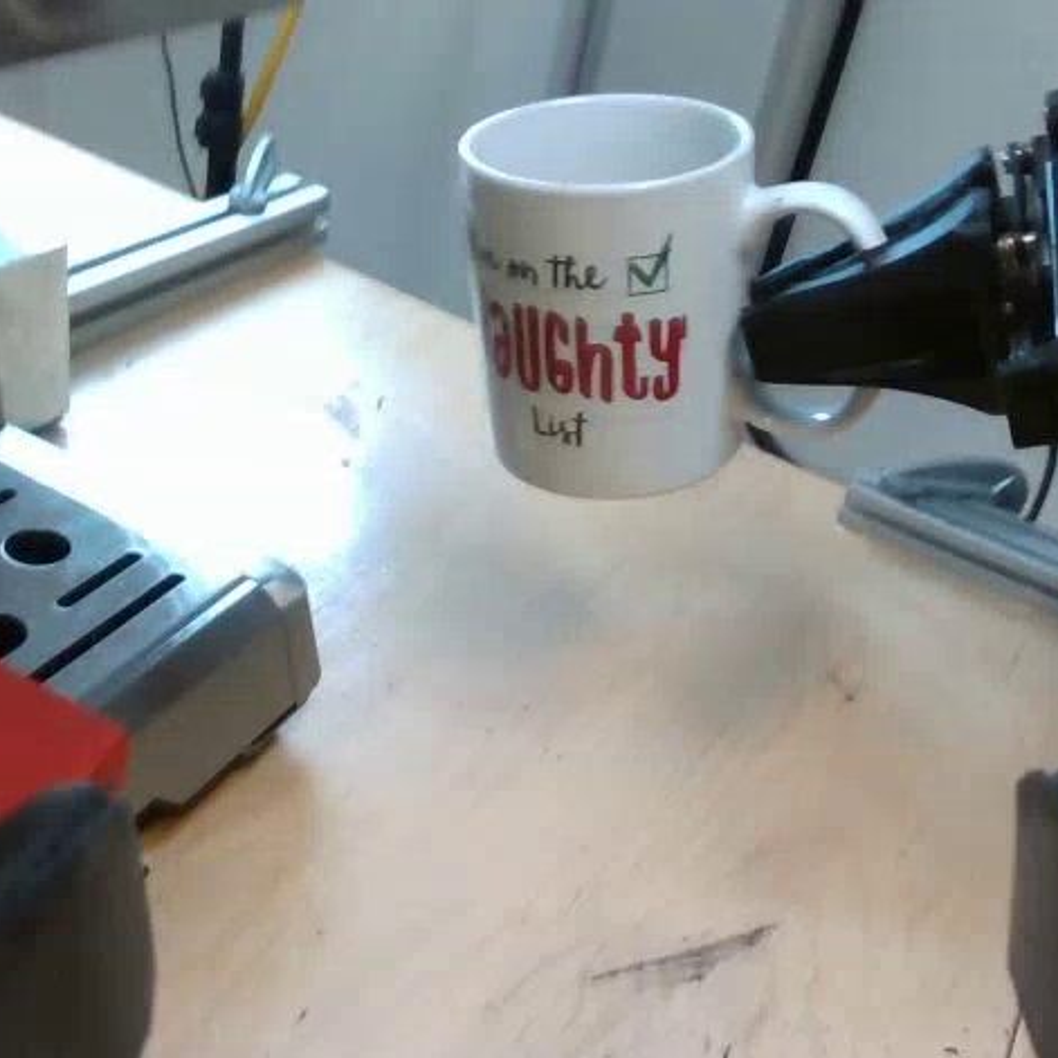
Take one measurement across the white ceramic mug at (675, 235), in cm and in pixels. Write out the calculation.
Physical size ~ 11.0 cm
Opposite edges: (661, 97), (701, 477)
Size in pixels = sqrt((701 - 661)**2 + (477 - 97)**2) = 382 px
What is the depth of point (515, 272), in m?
0.360
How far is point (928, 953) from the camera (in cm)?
43.1
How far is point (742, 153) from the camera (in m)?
0.352
